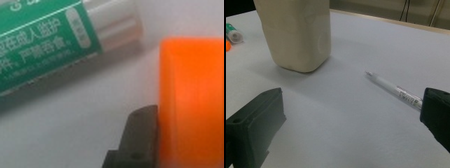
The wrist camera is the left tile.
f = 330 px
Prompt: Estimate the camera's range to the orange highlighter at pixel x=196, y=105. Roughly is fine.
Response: Estimated at 82 millimetres.

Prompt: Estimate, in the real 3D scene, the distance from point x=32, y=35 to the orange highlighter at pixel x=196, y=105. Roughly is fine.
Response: About 49 millimetres apart.

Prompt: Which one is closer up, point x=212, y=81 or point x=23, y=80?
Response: Point x=212, y=81 is closer.

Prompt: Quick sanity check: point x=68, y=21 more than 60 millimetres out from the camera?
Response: Yep.

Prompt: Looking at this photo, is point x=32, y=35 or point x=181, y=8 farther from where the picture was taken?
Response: The farther one is point x=181, y=8.

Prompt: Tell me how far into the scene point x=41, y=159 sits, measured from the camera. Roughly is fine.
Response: Point x=41, y=159 sits about 113 millimetres away.

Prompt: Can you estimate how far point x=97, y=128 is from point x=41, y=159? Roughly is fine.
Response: Around 21 millimetres.

